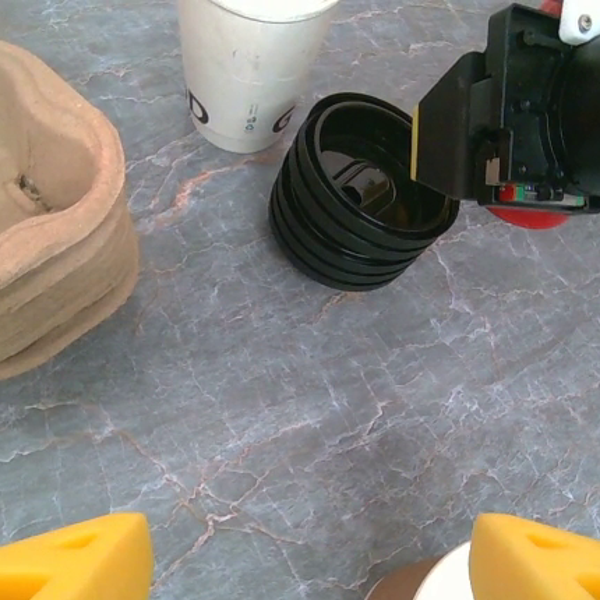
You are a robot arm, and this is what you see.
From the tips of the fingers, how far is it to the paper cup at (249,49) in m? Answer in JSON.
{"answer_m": 0.238}
